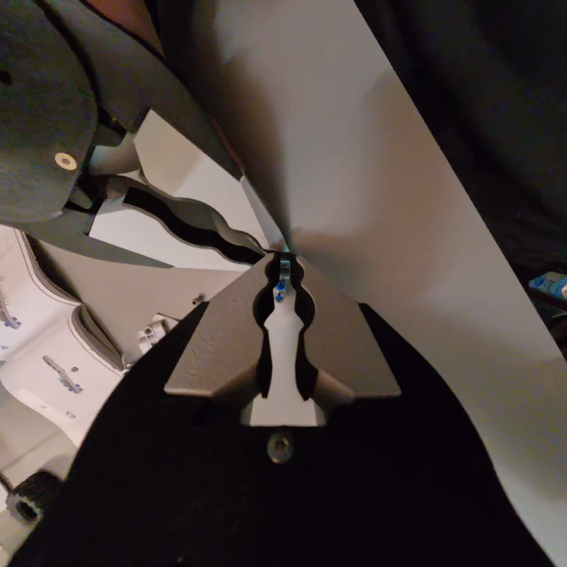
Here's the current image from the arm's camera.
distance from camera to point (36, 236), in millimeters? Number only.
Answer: 105
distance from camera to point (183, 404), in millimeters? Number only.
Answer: 62
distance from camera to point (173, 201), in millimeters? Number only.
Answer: 147
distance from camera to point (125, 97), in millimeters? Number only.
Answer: 80
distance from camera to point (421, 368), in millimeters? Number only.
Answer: 71
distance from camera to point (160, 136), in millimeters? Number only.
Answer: 90
